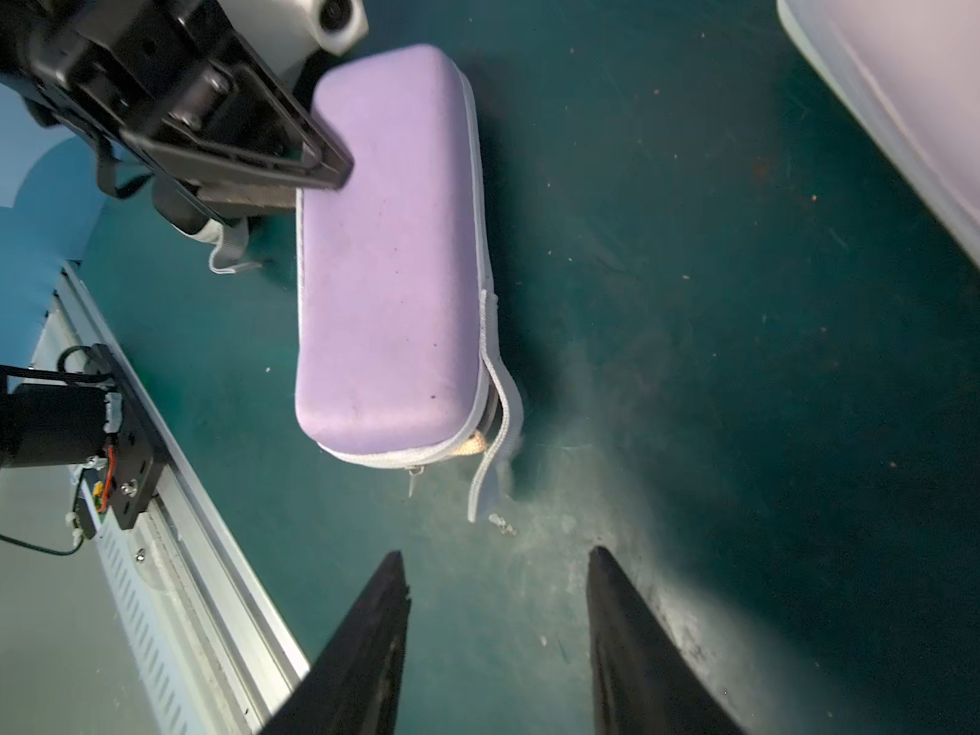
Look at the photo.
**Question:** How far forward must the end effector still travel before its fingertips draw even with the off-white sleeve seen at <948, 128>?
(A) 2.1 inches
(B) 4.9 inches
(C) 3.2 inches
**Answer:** (A) 2.1 inches

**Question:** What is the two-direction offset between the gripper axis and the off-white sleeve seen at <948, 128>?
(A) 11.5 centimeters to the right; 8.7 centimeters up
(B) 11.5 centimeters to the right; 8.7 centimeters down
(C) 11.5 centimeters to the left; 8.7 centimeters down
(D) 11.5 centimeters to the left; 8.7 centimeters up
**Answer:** (A) 11.5 centimeters to the right; 8.7 centimeters up

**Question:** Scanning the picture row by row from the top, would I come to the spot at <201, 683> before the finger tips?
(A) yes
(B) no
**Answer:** (B) no

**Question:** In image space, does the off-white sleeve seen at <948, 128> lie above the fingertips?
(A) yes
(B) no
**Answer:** (A) yes

